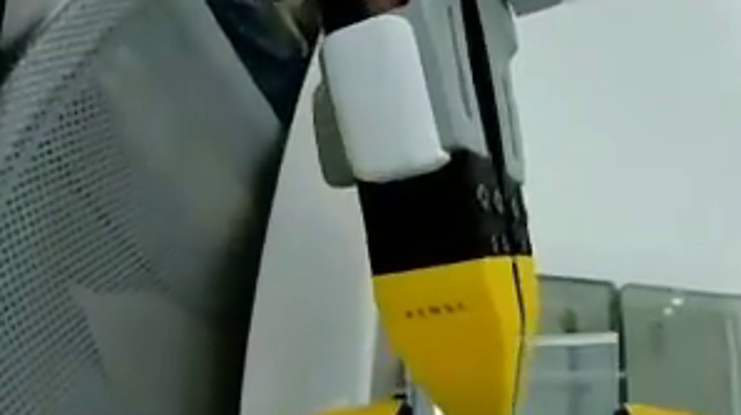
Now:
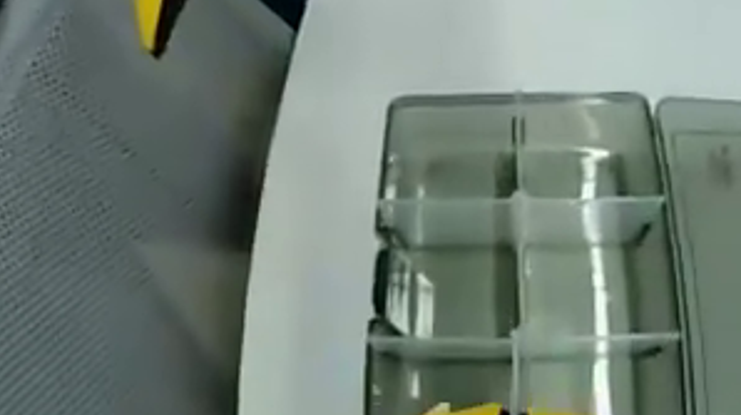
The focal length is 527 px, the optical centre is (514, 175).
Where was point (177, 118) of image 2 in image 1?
[178, 213]
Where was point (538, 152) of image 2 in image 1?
hidden
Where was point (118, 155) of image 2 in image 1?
[121, 250]
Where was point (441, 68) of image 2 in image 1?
hidden
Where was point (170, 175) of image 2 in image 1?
[166, 271]
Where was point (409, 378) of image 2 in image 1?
out of view
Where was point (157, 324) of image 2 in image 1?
out of view
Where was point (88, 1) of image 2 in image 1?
[110, 80]
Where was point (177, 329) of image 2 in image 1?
out of view
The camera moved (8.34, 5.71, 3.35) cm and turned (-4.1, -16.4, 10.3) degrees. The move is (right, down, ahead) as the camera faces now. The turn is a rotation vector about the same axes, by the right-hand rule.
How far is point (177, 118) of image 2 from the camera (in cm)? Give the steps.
Match in image 1: (178, 213)
Lens distortion: too large to triangulate
Depth ≈ 23.9 cm
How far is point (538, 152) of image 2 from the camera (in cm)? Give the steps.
Match in image 1: hidden, so can't triangulate
Depth ≈ 26.1 cm
